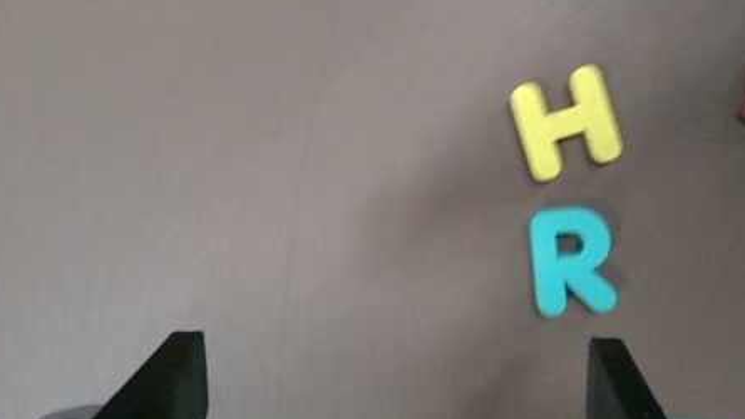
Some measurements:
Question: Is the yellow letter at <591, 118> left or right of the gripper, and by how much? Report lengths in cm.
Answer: right: 6.0 centimeters

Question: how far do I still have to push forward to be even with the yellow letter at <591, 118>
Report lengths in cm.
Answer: 5.1 centimeters

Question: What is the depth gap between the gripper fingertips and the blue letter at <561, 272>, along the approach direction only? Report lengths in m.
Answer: 0.047 meters

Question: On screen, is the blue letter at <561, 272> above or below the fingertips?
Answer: above

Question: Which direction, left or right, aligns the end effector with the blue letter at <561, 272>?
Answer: right

